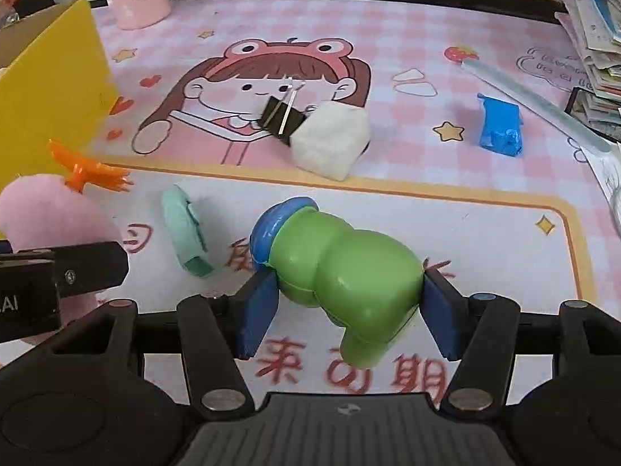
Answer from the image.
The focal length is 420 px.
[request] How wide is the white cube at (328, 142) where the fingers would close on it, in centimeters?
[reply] about 4.8 cm
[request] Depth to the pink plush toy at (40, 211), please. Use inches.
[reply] about 5.6 in
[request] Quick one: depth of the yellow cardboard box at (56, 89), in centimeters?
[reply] about 28.3 cm
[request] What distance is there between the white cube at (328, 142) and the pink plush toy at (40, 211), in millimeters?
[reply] about 196 mm
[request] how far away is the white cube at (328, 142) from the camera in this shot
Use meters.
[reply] about 0.295 m
